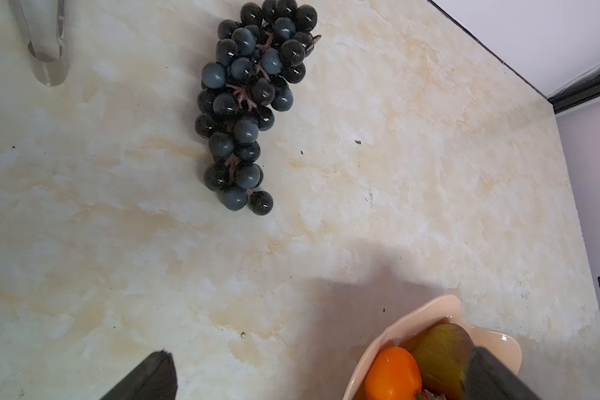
Q1. Judging by the picture, is the bowl near (443, 309) right of the gripper or left of it?
Options: left | right
A1. right

Q2. In the camera view, which horizontal direction from the brown-green fruit near (443, 350) is the gripper in?
Options: left | right
A2. left

